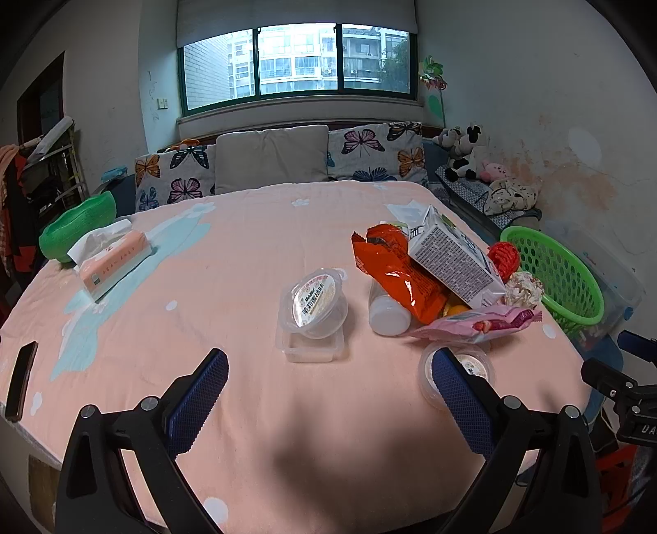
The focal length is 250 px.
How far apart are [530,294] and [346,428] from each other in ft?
0.816

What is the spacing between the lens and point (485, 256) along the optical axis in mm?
237

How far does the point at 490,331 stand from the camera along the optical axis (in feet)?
0.529

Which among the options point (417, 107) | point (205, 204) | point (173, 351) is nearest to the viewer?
point (173, 351)

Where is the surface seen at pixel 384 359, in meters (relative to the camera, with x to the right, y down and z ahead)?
(0.053, 0.075, 0.227)

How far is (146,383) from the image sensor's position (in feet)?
0.645

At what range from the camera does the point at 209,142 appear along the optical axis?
1240 mm

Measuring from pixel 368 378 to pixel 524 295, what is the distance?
0.207 m

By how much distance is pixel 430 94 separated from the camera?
51.78 inches

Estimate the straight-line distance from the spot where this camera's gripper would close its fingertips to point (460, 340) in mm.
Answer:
103

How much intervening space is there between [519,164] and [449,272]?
50.36 inches

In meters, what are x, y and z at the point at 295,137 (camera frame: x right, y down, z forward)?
(-0.157, -0.698, 1.102)

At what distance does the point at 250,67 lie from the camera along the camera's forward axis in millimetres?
1471

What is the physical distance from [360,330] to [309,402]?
9.5 centimetres

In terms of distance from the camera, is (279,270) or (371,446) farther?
(279,270)

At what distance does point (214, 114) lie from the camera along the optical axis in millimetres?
1549

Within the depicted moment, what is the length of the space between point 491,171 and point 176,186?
1625mm

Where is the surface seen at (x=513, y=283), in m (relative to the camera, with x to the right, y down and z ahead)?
(0.231, 0.005, 0.254)

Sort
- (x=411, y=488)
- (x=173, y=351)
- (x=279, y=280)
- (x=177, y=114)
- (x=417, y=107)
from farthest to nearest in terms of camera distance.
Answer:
1. (x=417, y=107)
2. (x=177, y=114)
3. (x=279, y=280)
4. (x=173, y=351)
5. (x=411, y=488)

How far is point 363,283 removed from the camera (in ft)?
1.042

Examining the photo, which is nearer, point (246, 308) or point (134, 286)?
point (246, 308)

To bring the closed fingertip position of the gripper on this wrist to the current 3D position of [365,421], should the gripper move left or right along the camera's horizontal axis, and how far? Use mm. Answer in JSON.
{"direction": "right", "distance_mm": 30}

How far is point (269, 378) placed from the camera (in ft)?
0.699

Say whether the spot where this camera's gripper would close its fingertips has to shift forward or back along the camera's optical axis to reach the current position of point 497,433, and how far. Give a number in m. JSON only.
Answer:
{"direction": "back", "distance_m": 0.077}

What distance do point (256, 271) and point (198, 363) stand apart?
15.8 cm

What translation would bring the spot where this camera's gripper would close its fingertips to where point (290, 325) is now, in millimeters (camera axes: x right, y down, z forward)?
(-32, 6, 89)

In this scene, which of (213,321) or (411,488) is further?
(213,321)
